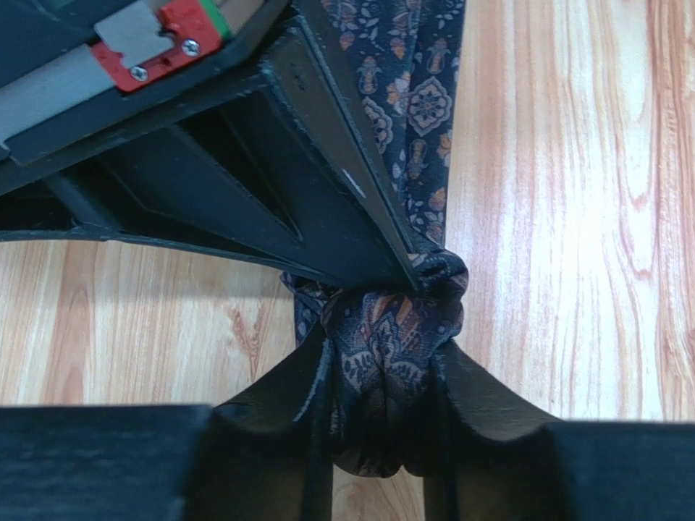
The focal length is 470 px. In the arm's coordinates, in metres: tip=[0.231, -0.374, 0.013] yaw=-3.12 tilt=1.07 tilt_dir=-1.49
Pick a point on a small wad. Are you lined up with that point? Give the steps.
Small wad: pixel (394, 336)
Spot straight below the gripper: (383, 325)
Error right in the picture ≈ 0.006 m
Error up in the picture ≈ -0.004 m
Picture right, in the arm's axes = (cos(yaw), sin(yaw)) = (cos(-3.12), sin(-3.12)) = (-1.000, -0.022)
Picture up, in the arm's axes = (-sin(yaw), cos(yaw)) = (0.022, -1.000)
Move = error right × picture right + error up × picture up = 0.006 × (-1.000, -0.022) + (-0.004) × (0.022, -1.000) = (-0.006, 0.004) m
Target = tip + move = (0.231, -0.374) + (-0.006, 0.004) = (0.225, -0.370) m
Distance to move = √((-0.006)² + 0.004²) = 0.007 m
Lined up (within 0.02 m)? 0.007 < 0.02, so yes
